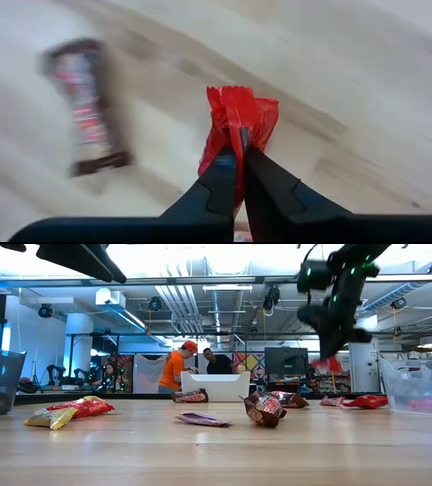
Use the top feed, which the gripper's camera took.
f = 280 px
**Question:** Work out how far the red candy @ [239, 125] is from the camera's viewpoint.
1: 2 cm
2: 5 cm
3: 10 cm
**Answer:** 3

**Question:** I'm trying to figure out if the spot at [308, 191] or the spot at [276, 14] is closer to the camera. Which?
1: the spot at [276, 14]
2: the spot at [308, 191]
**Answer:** 2

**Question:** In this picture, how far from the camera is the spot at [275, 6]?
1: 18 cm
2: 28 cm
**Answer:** 1

